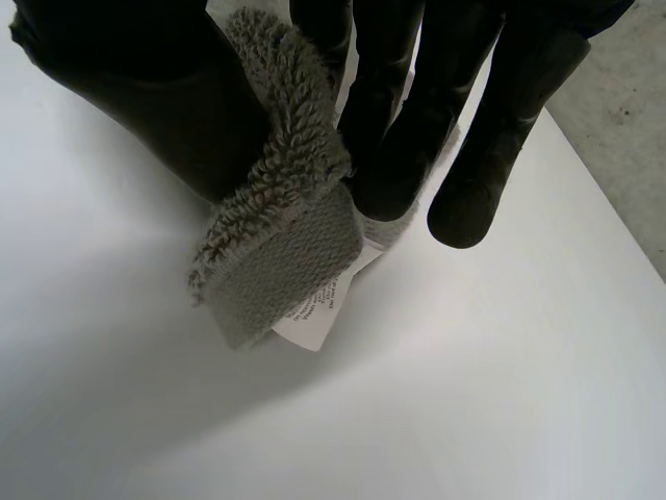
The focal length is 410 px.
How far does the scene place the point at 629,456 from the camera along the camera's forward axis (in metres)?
0.31

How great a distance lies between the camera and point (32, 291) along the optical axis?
5.69 inches

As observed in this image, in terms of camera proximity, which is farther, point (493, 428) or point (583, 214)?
point (583, 214)

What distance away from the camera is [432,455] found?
0.677 feet

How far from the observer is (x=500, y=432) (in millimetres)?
242

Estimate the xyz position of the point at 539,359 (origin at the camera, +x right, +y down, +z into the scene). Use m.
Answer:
(0.154, 0.083, 0.299)

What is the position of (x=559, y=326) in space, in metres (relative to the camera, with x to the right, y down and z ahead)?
(0.190, 0.066, 0.336)

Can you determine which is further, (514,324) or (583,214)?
(583,214)

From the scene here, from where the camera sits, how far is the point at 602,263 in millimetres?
460

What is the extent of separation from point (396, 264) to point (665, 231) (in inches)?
19.98

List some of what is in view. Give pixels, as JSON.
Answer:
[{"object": "white care label", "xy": [313, 316]}]

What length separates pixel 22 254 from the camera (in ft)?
0.48

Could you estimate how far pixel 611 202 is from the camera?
0.59m

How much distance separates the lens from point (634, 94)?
552 mm

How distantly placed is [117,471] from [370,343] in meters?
0.13

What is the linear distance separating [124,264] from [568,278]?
0.39m

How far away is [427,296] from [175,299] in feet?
0.51
